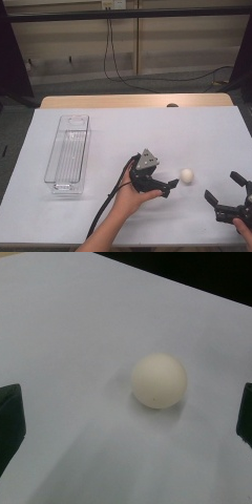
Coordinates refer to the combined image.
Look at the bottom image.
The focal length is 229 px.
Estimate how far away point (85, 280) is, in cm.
33.0
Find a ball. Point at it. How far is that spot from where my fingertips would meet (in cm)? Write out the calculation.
Where the fingertips would meet: at (126, 393), depth: about 11.4 cm
Ball: at (159, 380), depth: about 15.3 cm
Ahead = object depth - fingertip depth = 15.3 - 11.4 = 3.9 cm
Right of the fingertips: about 2.5 cm
Down from the fingertips: about -0.6 cm
Distance = sqrt(ahead^2 + right^2 + down^2) = sqrt(3.9^2 + 2.5^2 + (-0.6)^2) = 4.7 cm
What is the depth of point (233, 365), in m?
0.23
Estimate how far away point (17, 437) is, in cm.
8.1
